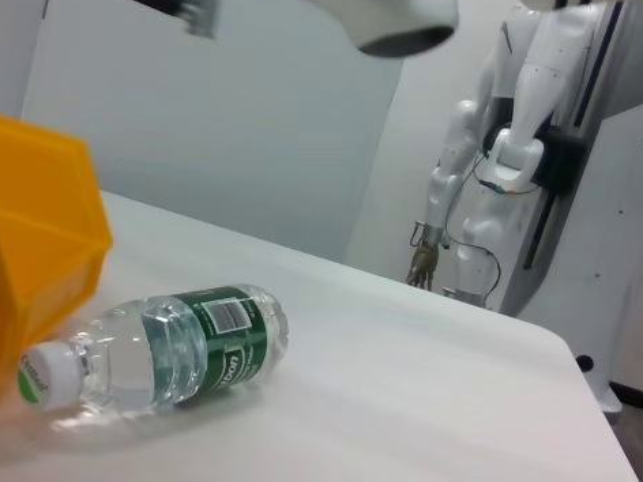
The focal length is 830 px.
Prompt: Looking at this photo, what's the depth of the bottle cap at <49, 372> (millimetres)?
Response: 405 mm.

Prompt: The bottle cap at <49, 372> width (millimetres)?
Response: 32 mm.

